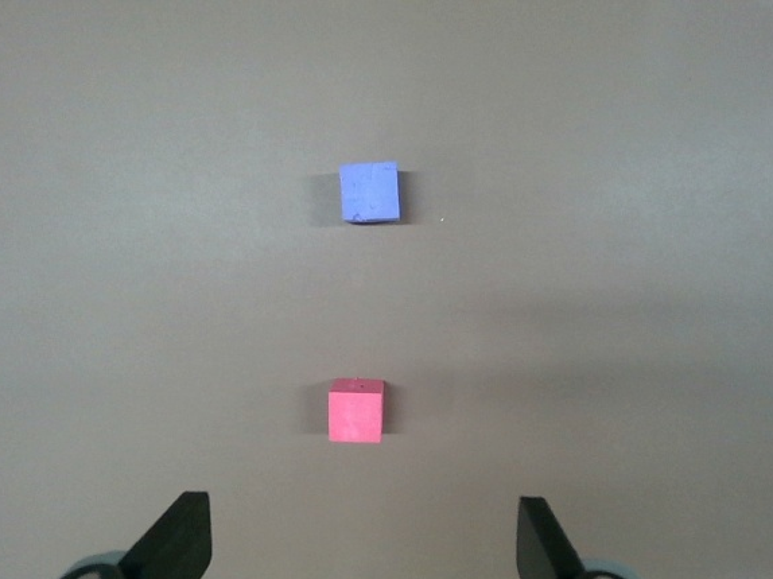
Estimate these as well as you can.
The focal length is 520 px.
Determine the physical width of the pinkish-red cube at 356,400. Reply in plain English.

From the image, the width of the pinkish-red cube at 356,400 is estimated at 2.4 inches.

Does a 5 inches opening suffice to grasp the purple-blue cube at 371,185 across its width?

Yes

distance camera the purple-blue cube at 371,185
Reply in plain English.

The estimated depth of the purple-blue cube at 371,185 from the camera is 21.9 inches.

